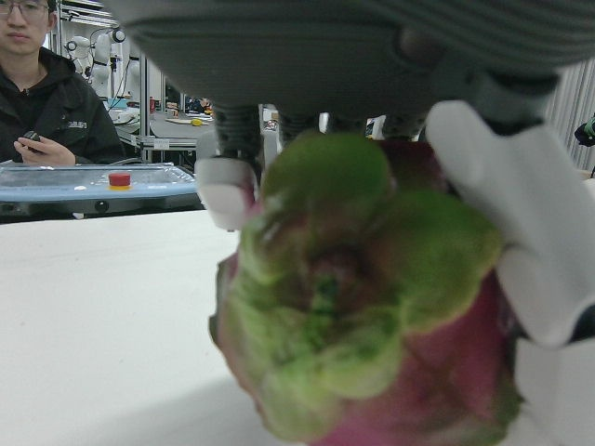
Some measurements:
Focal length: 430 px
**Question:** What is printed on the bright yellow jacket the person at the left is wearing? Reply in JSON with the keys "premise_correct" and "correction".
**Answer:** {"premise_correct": false, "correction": "The person's jacket is black, not bright yellow."}

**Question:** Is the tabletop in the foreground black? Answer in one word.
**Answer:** No

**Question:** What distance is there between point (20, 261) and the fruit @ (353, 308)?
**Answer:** 395 mm

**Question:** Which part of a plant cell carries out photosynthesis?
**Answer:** The chloroplast

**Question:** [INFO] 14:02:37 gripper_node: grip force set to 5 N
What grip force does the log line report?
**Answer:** 5 N

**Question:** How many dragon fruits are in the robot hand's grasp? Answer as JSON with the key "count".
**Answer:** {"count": 1}

